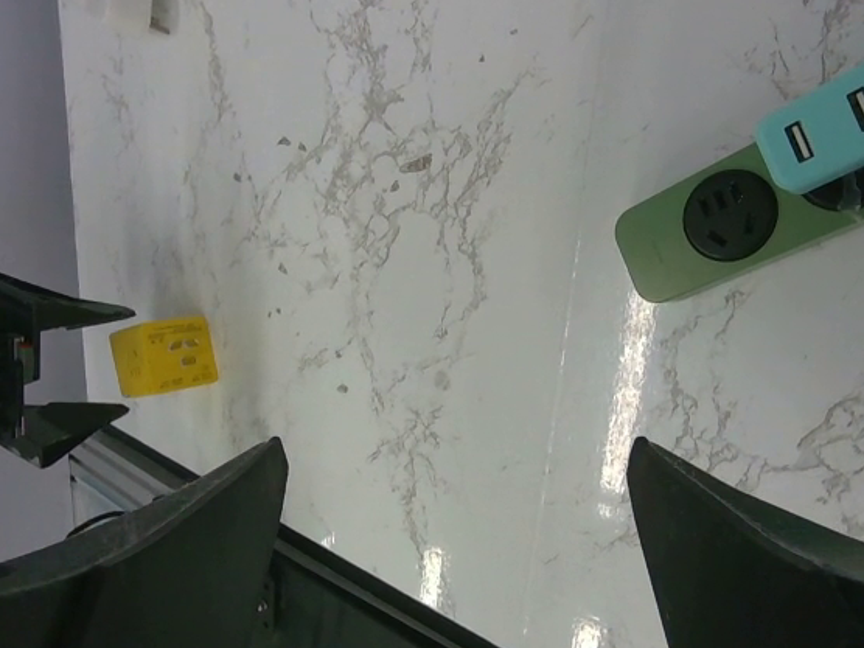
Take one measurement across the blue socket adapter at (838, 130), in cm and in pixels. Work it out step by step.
Real size: about 2.7 cm
Edges: (819, 88), (855, 168)
Size in the image = sqrt((855 - 819)^2 + (168 - 88)^2) = 88 px
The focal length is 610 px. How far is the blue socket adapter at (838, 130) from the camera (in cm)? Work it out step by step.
Depth = focal length * real size / size in the image = 610 * 2.7 / 88 = 18.7 cm
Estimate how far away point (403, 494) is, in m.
0.428
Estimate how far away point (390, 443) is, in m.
0.427
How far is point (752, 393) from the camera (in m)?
0.283
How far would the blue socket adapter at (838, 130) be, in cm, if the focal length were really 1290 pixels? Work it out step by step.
Depth = focal length * real size / size in the image = 1290 * 2.7 / 88 = 39.6 cm
